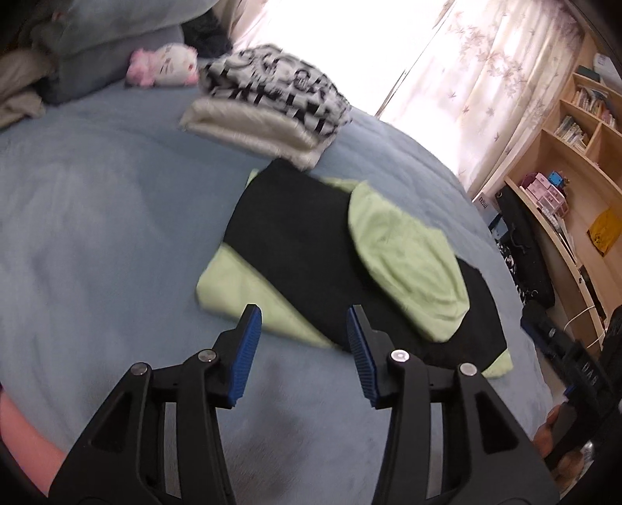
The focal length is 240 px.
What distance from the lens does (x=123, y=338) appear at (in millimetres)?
151

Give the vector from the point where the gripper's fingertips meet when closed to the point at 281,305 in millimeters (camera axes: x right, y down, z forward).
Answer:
(-25, 25, 112)

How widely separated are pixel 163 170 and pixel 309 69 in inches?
17.86

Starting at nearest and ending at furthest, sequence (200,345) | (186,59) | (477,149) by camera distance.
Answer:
(200,345), (186,59), (477,149)

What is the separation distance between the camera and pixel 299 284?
0.268 metres

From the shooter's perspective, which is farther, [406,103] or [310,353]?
[406,103]

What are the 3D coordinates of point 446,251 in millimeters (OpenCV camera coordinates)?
(316, 9, 471)

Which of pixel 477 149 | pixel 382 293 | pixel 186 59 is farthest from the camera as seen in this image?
pixel 477 149

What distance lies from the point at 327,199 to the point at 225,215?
0.578 feet

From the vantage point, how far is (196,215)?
28.1 cm

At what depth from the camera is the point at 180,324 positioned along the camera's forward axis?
0.188 metres

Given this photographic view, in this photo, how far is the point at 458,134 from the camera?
1296 mm

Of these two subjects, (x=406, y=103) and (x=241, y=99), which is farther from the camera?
(x=406, y=103)

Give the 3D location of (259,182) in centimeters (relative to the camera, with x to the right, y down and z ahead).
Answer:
(-7.0, -10.1, 35.3)

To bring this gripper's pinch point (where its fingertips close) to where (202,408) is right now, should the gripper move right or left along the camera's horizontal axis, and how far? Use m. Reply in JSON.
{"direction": "left", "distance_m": 0.030}

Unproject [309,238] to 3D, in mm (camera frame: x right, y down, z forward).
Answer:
(6, -13, 324)

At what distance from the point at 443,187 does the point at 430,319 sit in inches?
32.81

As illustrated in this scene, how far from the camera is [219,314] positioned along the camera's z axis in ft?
0.703

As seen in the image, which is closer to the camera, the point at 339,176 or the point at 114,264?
the point at 114,264

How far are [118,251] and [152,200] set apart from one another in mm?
91

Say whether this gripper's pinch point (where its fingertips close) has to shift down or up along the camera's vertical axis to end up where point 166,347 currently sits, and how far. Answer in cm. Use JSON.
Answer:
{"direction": "down", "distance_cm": 5.1}

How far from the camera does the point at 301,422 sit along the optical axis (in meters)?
0.177

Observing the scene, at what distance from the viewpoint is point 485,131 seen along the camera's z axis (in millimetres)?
1142

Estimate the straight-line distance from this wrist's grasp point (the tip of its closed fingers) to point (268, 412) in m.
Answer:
0.123

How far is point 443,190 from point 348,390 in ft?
3.121

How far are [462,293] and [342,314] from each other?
0.979 ft

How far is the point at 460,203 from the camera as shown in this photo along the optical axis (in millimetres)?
910
